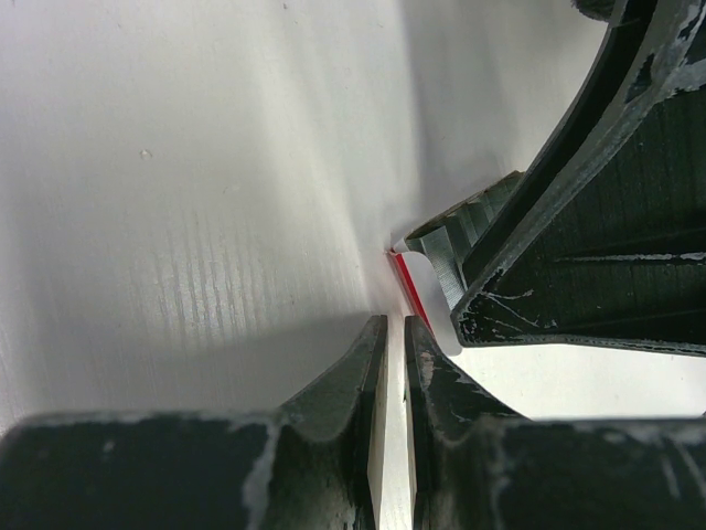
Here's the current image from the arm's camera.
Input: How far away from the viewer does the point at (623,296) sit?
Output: around 0.110 metres
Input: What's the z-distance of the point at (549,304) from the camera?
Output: around 0.118 metres
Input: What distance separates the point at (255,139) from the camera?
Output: around 0.133 metres
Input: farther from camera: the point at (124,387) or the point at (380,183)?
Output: the point at (380,183)
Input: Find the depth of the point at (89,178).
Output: around 0.112 metres
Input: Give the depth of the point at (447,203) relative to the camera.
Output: around 0.172 metres
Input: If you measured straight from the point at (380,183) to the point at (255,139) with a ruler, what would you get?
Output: around 0.043 metres
